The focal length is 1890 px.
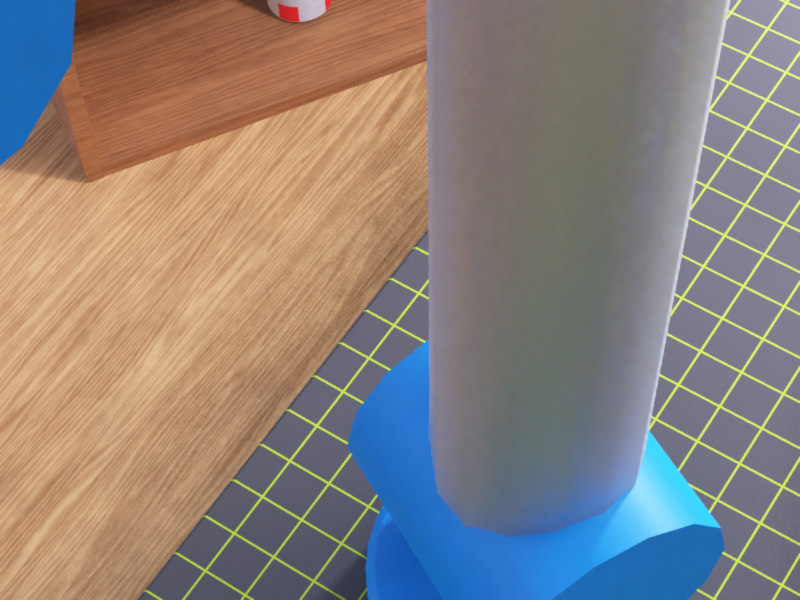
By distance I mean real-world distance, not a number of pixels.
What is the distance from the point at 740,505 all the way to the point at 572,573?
197mm

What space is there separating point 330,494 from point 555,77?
1.373 feet

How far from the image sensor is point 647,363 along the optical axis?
24.31 inches

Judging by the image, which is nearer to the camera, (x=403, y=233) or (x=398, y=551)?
(x=398, y=551)

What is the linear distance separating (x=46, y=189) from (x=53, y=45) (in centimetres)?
145.4

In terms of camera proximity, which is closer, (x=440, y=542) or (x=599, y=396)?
(x=599, y=396)

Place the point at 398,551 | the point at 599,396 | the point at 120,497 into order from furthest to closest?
the point at 120,497 → the point at 398,551 → the point at 599,396

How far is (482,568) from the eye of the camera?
27.54 inches

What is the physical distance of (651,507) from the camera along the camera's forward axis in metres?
0.69

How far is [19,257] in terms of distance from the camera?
176.8 cm

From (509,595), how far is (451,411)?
0.274ft

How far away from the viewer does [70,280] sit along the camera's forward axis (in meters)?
1.75

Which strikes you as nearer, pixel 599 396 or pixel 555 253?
pixel 555 253

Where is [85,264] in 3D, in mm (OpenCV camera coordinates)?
(-294, -33, 1762)

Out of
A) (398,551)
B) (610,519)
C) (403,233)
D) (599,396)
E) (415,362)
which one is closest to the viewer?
(599,396)

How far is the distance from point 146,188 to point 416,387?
3.667ft

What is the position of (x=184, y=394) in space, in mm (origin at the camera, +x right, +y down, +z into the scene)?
(-192, 84, 1682)

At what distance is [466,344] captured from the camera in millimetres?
602

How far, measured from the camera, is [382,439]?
0.74 m

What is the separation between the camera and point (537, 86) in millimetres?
480

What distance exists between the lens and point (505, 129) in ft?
1.64

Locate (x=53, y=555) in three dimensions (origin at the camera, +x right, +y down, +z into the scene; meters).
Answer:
(-0.294, 0.217, 1.599)

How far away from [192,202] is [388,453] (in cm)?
109.2
